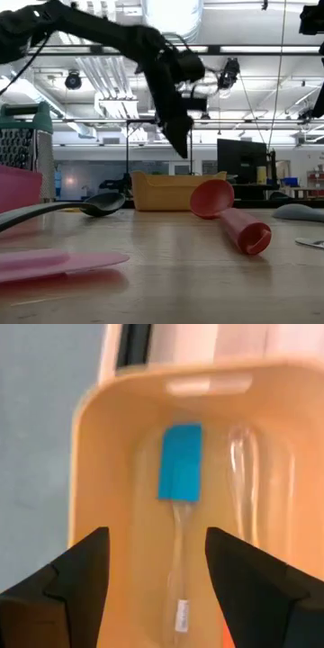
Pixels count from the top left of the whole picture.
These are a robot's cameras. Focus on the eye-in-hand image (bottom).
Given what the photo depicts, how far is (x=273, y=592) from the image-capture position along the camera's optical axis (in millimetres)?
66

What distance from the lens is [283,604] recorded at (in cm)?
6.3

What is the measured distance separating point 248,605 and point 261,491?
0.148 meters

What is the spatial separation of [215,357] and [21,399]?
1.152m

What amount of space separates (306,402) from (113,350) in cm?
15.1

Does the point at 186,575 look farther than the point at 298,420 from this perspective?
Yes

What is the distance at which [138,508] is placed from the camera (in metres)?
0.232

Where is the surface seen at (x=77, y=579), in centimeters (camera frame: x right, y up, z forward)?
(-1.9, -2.1, 6.4)

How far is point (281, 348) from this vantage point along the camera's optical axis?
21.9 cm

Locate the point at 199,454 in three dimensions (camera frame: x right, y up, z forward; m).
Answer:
(0.027, 0.023, 0.222)

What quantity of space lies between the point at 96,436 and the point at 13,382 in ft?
4.076

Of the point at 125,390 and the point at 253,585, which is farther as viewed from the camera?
the point at 125,390

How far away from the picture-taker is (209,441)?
22.3 cm

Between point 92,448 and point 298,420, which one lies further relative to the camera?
point 298,420

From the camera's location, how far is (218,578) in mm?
96

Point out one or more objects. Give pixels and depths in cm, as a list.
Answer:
- blue spatula (180,461): 22.5 cm
- orange tub (112,441): 19.0 cm

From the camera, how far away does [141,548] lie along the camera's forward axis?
0.756 feet

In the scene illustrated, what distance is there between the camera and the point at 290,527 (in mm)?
210
